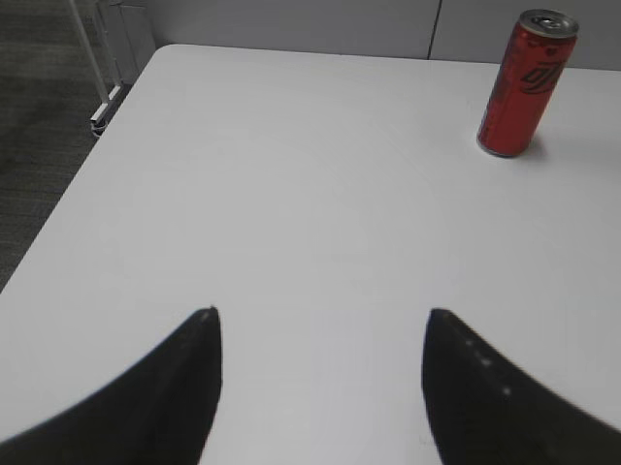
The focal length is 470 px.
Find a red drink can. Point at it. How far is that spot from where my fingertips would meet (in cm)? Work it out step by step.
Where the fingertips would meet: at (321, 347), depth: about 12.0 cm
Red drink can: at (541, 41), depth: about 43.2 cm
Ahead = object depth - fingertip depth = 43.2 - 12.0 = 31.2 cm
Right of the fingertips: about 20.3 cm
Down from the fingertips: about -19.3 cm
Total distance = sqrt(ahead^2 + right^2 + down^2) = sqrt(31.2^2 + 20.3^2 + (-19.3)^2) = 41.9 cm
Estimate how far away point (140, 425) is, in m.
0.071
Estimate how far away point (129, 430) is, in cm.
6.9
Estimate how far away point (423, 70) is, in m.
0.655
